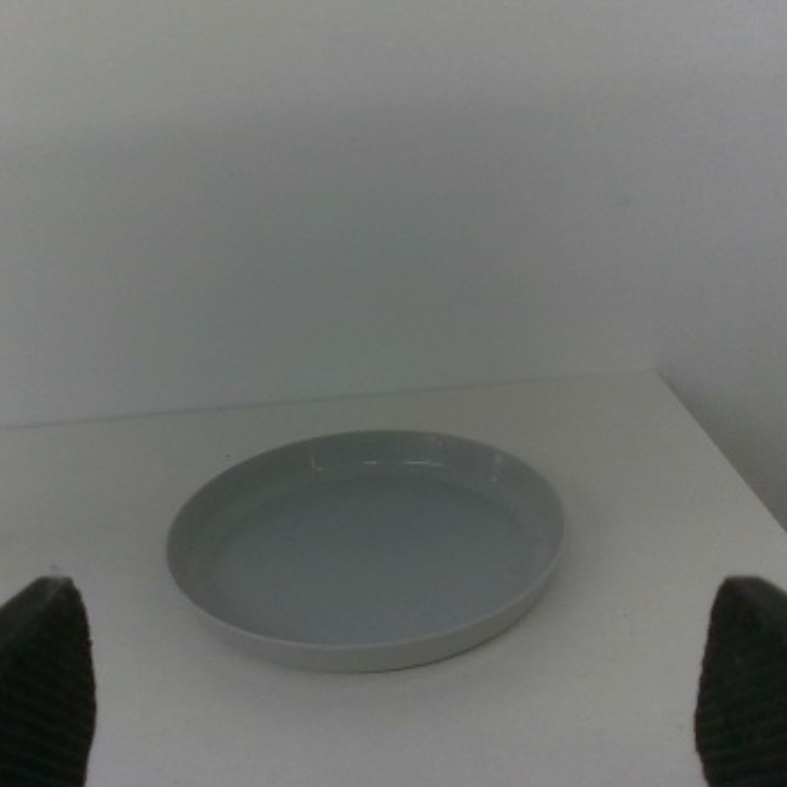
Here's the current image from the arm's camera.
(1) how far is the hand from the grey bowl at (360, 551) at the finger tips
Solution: 36.9 cm
